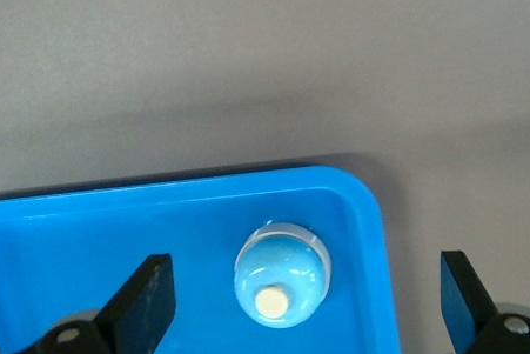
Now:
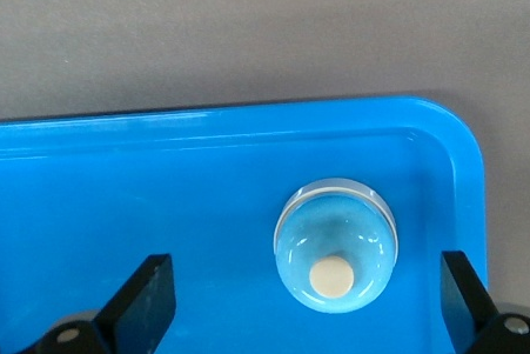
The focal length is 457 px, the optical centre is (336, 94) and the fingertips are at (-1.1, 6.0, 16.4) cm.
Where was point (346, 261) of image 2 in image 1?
[281, 290]
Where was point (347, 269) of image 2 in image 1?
[282, 296]
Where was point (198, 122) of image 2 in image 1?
[176, 189]
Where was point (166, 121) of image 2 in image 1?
[153, 189]
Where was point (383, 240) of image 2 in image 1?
[314, 272]
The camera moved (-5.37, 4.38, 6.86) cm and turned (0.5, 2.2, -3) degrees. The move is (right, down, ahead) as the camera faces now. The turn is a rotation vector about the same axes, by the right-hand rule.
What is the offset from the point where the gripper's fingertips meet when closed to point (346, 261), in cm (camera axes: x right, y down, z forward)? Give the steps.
Match in image 1: (281, 290)
Lens distortion: small
Corrected for the turn = (281, 290) rotated by (-0.5, -2.2, 3) degrees = (252, 292)
Parallax in x = 252 - 346 = -94 px
Pixels from centre = 252 - 336 = -84 px
Depth = (focal length · move right - pixels from centre · move ahead) / parallax = (457 · (-5.37) - (-84) · 6.86) / (-94) = (-2454.09 - (-576.24)) / (-94) = -1877.85 / (-94) = 20.0 cm
Right of the camera = (x - centre x) · depth / focal length = (346 - 336) · 20.0 / 457 = 0.4 cm
Down from the camera = (y - centre y) · depth / focal length = (261 - 94) · 20.0 / 457 = 7.3 cm
Offset = (right, down, depth) - fingertips = (0.4, 7.3, 20.0) - (-1.1, 6.0, 16.4) = (1.5, 1.3, 3.6) cm
Between the fingers? no
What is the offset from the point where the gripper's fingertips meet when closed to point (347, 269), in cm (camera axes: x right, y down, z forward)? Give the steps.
Match in image 1: (282, 296)
Lens distortion: small
Corrected for the turn = (282, 296) rotated by (-0.5, -2.2, 3) degrees = (253, 298)
Parallax in x = 253 - 347 = -94 px
Pixels from centre = 253 - 336 = -83 px
Depth = (focal length · move right - pixels from centre · move ahead) / parallax = (457 · (-5.37) - (-83) · 6.86) / (-94) = (-2454.09 - (-569.38)) / (-94) = -1884.71 / (-94) = 20.1 cm
Right of the camera = (x - centre x) · depth / focal length = (347 - 336) · 20.1 / 457 = 0.5 cm
Down from the camera = (y - centre y) · depth / focal length = (269 - 94) · 20.1 / 457 = 7.7 cm
Offset = (right, down, depth) - fingertips = (0.5, 7.7, 20.1) - (-1.1, 6.0, 16.4) = (1.6, 1.7, 3.7) cm
Between the fingers? no
